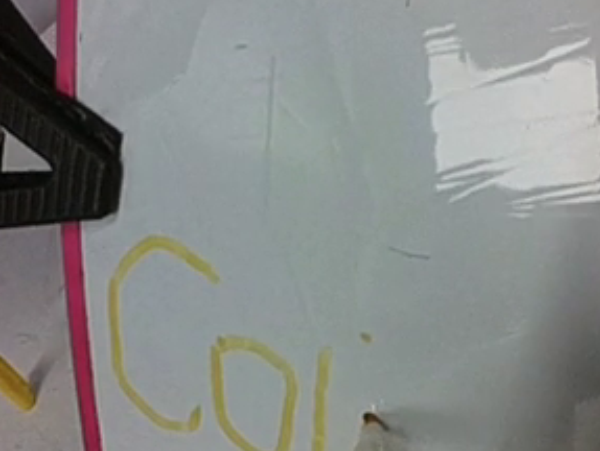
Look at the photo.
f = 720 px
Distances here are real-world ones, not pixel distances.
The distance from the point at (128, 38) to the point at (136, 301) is six centimetres.
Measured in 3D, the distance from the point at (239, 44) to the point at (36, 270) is thirty-six centimetres.
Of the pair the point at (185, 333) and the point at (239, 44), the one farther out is the point at (185, 333).
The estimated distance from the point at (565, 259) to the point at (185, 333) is nine centimetres.
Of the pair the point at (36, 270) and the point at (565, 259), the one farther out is the point at (36, 270).
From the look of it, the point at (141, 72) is fifteen centimetres from the camera.
